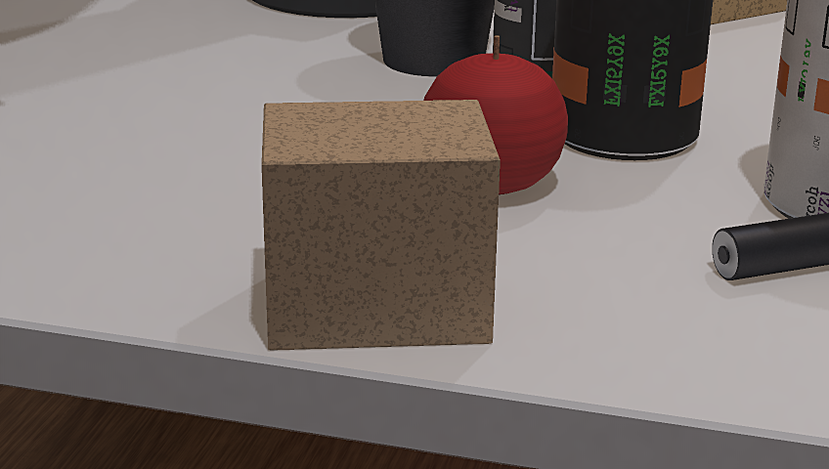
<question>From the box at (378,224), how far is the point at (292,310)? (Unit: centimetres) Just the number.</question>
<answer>4.5</answer>
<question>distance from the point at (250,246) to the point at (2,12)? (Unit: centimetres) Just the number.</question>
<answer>39.2</answer>
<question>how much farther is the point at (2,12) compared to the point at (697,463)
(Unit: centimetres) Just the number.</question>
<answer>42.1</answer>
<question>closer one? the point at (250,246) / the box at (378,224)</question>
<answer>box at (378,224)</answer>
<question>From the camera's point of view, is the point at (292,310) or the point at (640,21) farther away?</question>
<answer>point at (640,21)</answer>
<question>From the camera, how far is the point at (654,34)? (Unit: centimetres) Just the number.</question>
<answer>65.2</answer>
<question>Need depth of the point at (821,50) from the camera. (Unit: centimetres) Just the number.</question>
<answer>58.0</answer>
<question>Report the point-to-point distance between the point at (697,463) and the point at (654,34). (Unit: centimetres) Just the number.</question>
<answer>24.3</answer>
